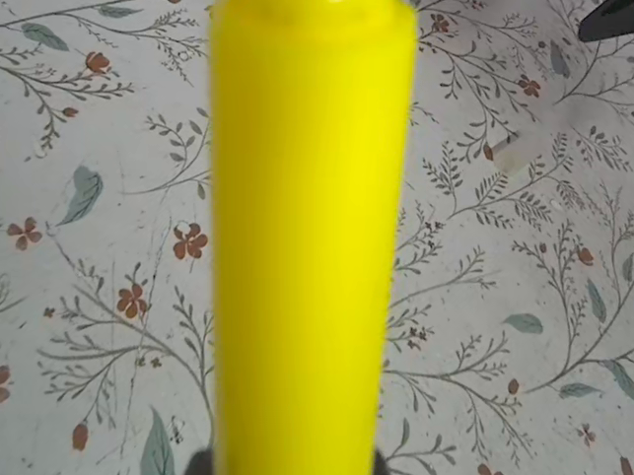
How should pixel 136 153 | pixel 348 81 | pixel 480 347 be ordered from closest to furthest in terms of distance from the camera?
1. pixel 348 81
2. pixel 136 153
3. pixel 480 347

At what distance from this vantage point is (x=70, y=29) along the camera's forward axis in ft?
1.012

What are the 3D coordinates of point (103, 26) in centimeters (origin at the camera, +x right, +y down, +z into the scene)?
(-10.9, -10.0, 31.8)

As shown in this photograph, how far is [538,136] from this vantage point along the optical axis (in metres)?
0.440

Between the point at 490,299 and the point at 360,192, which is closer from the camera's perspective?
the point at 360,192

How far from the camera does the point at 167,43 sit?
13.04 inches

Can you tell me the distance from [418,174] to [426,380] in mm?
106

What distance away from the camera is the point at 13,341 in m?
0.252

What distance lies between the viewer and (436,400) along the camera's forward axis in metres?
0.327

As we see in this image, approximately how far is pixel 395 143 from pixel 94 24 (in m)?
0.305

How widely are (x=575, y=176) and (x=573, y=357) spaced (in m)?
0.119

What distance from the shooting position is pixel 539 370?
36.3cm

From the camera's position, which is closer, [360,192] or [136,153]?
[360,192]

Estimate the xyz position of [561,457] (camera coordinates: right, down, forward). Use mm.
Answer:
(117, 96, 349)

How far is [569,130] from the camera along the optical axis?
458mm

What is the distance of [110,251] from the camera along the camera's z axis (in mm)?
280

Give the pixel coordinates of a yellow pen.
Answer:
[307,187]

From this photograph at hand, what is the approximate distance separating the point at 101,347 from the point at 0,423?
4.1 cm
